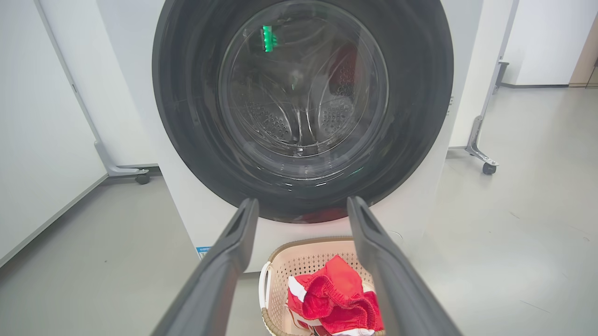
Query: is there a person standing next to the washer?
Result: no, there's no person in view.
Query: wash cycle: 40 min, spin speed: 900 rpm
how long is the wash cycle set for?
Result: 40 min
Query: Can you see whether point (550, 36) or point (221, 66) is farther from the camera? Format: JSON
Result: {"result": "point (550, 36)"}
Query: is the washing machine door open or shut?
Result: shut
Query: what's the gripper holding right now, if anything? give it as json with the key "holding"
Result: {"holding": null}
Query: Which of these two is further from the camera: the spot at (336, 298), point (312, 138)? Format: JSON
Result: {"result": "point (312, 138)"}
